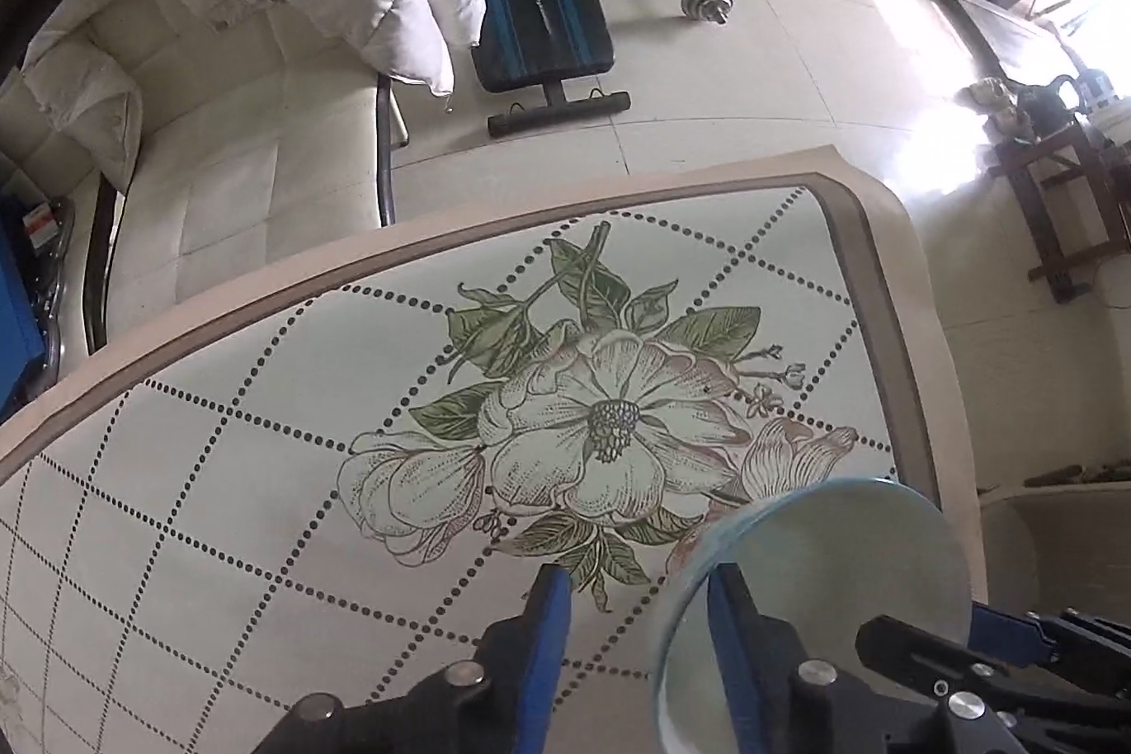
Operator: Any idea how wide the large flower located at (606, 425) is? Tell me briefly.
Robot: About 8.6 cm, judging by the image.
